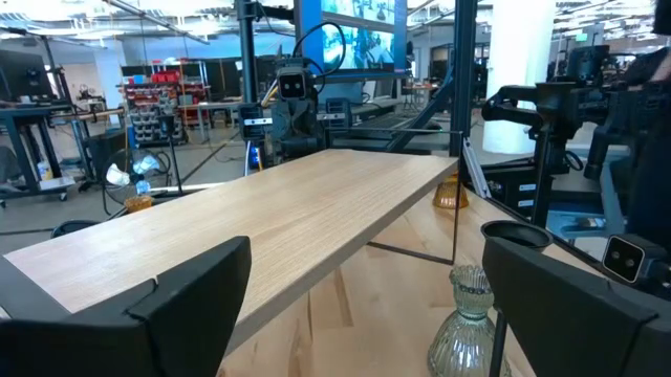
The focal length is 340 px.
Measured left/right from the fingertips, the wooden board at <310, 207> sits 0.033 metres left.
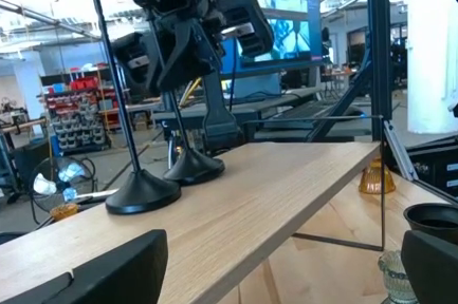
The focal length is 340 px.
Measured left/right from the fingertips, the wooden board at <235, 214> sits 0.026 metres left.
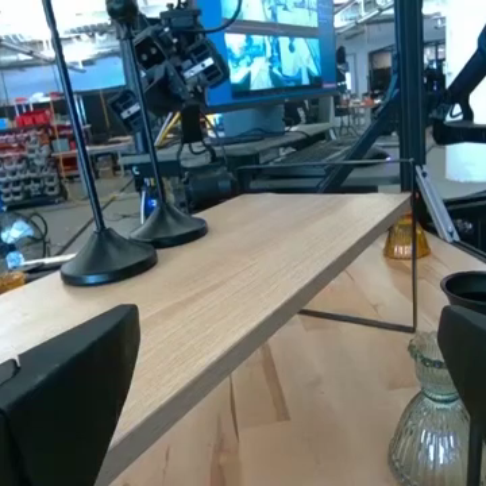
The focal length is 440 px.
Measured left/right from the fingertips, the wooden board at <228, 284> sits 0.024 metres left.
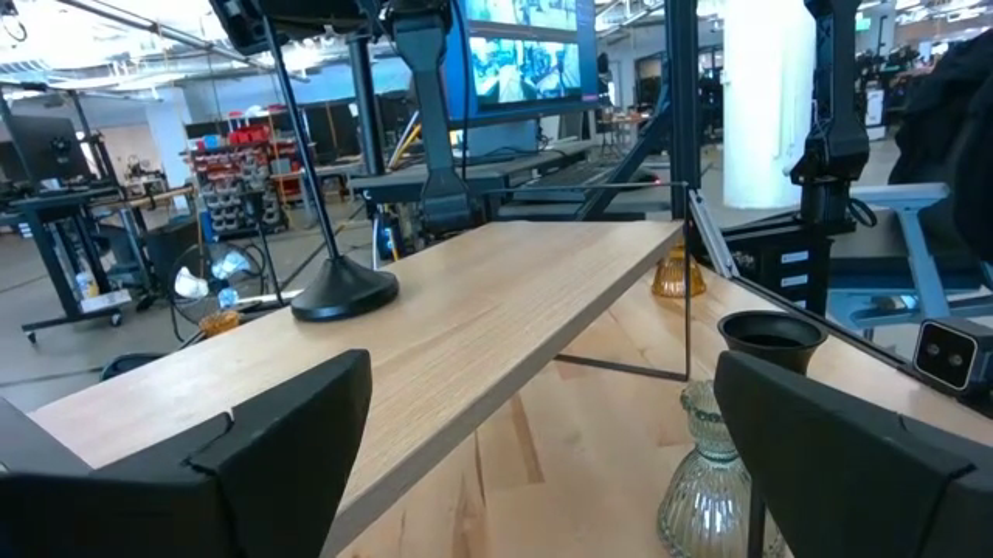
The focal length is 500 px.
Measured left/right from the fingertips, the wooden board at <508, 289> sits 0.006 metres left.
